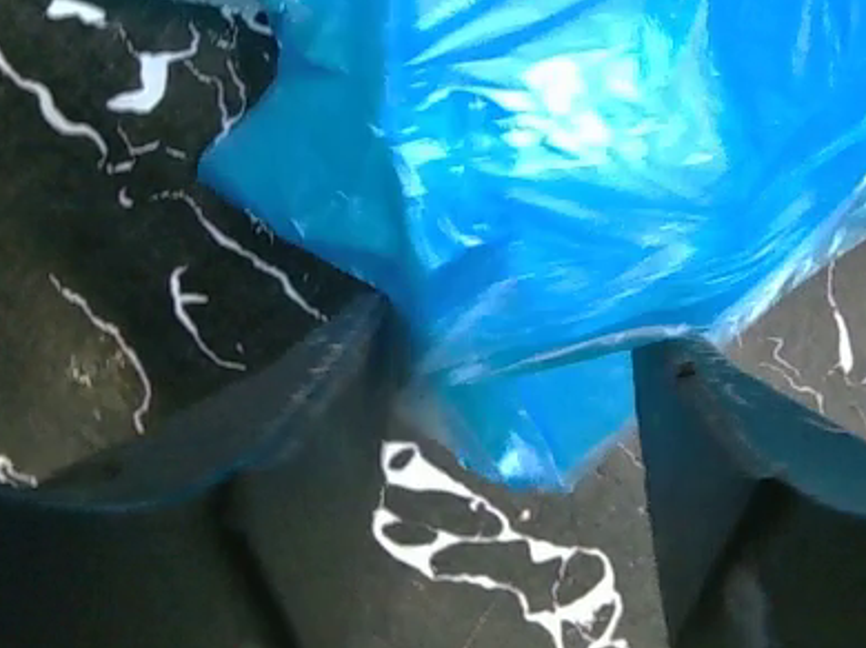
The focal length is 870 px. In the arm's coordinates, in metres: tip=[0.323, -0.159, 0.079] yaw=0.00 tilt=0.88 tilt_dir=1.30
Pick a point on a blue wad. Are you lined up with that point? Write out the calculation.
Blue wad: at (489, 87)
Spot straight below the gripper: (509, 320)
Gap right in the picture ≈ -0.011 m
Gap up in the picture ≈ 0.037 m
Picture right, in the arm's axes = (cos(yaw), sin(yaw)) = (cos(0.00), sin(0.00)) = (1.000, 0.000)
Picture up, in the arm's axes = (-sin(yaw), cos(yaw)) = (0.000, 1.000)
Move = gap right × picture right + gap up × picture up = -0.011 × (1.000, 0.000) + 0.037 × (0.000, 1.000) = (-0.011, 0.037) m
Goal = tip + move = (0.323, -0.159) + (-0.011, 0.037) = (0.312, -0.122) m
Distance to move = √((-0.011)² + 0.037²) = 0.039 m
Lined up (within 0.02 m)? 0.039 ≥ 0.02, so no
